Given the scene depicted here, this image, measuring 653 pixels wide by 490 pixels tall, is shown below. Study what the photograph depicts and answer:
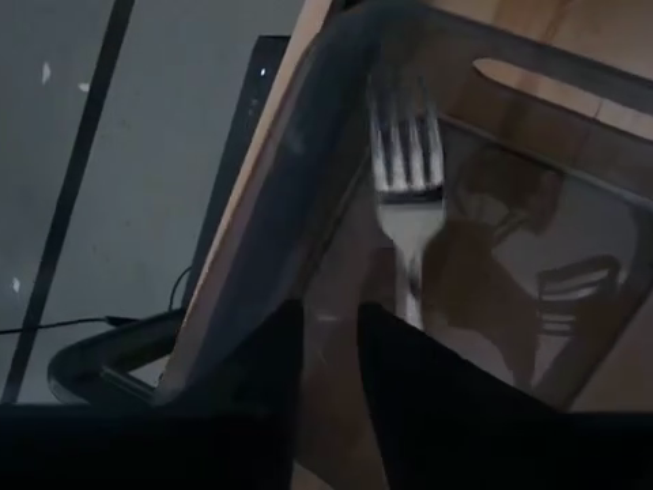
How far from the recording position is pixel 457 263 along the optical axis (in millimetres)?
190

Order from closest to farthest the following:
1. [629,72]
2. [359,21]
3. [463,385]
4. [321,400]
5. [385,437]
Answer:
[463,385] < [385,437] < [359,21] < [629,72] < [321,400]

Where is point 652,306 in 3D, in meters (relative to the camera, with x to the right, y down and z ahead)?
(0.121, 0.023, 0.170)

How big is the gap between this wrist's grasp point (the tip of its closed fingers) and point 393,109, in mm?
98

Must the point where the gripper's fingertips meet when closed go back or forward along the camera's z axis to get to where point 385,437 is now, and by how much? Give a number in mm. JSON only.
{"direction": "back", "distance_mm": 24}

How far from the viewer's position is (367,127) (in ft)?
0.619

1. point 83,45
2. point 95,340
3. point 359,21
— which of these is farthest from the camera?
point 83,45

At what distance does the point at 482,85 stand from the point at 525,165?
38mm

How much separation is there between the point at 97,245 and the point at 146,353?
123.1 centimetres

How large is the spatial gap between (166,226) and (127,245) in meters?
0.157

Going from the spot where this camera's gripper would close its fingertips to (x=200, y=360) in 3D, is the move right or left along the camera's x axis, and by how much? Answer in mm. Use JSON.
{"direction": "left", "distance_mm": 62}

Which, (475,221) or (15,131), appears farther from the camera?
(15,131)

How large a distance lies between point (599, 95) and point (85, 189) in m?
1.434

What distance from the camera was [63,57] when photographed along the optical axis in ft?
4.327

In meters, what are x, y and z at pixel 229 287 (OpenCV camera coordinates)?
(-0.044, 0.019, 0.196)

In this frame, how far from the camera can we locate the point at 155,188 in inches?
48.72

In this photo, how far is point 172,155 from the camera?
121.4cm

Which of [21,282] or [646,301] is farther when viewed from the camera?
[21,282]

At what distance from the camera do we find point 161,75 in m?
1.214

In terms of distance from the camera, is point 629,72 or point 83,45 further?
point 83,45

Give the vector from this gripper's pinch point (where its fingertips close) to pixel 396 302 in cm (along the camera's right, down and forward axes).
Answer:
(2.7, 0.5, 8.4)

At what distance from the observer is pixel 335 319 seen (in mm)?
203

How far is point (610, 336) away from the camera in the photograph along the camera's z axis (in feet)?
0.571

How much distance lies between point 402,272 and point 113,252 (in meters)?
1.299

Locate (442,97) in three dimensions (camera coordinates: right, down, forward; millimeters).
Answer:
(49, -63, 190)

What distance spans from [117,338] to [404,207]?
18.1cm

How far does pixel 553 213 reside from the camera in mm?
178
